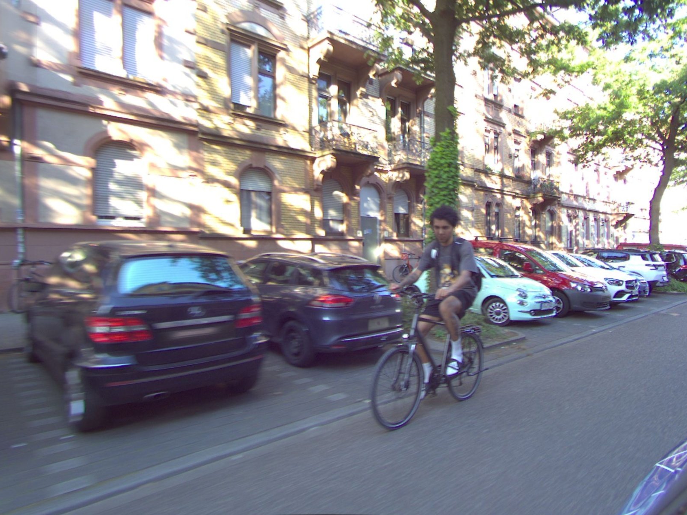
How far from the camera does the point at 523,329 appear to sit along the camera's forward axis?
8.53 meters

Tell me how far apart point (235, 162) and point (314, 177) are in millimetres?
3037

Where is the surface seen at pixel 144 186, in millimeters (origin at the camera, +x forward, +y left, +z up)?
(10868, 5181, 1768)

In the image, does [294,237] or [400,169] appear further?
[400,169]

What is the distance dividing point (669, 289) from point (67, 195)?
20.3m

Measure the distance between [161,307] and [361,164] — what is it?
41.8 ft

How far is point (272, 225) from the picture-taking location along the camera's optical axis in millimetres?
13588

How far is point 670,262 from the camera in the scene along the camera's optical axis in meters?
18.1

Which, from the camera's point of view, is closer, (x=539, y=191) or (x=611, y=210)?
(x=539, y=191)

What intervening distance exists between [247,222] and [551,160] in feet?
75.6

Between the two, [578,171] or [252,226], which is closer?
[252,226]

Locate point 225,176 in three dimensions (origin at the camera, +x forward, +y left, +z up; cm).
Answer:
(1226, 345, 228)

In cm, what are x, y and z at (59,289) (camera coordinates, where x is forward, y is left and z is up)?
(437, 299, -32)

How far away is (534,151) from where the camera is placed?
2704cm

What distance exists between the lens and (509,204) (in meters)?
23.8

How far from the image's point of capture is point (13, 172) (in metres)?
9.02

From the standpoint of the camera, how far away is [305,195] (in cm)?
1421

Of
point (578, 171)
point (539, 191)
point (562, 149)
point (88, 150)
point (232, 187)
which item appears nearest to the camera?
point (88, 150)

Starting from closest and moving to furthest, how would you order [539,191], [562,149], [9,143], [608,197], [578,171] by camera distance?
[9,143] < [539,191] < [562,149] < [578,171] < [608,197]

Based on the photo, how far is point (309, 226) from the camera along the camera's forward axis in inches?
565

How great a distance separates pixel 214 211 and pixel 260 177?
202cm

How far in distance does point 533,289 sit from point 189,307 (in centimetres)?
747

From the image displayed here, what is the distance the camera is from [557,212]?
28.5 metres
